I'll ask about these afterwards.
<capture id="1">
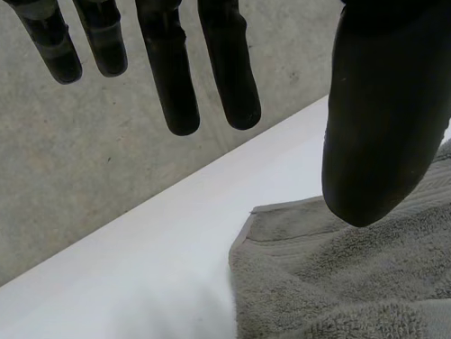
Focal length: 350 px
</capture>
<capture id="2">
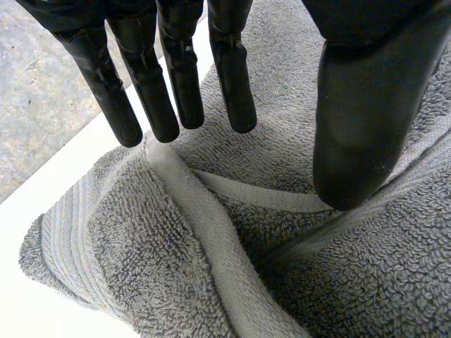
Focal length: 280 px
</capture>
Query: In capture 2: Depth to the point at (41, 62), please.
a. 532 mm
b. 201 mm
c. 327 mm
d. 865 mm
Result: a. 532 mm
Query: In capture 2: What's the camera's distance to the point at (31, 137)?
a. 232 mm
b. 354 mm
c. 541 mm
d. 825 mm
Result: c. 541 mm
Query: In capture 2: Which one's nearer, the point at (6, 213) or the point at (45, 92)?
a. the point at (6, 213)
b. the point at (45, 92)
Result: a. the point at (6, 213)
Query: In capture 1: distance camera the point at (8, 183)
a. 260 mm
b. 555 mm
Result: b. 555 mm
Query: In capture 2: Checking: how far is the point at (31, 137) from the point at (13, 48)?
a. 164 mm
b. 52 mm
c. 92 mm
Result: a. 164 mm
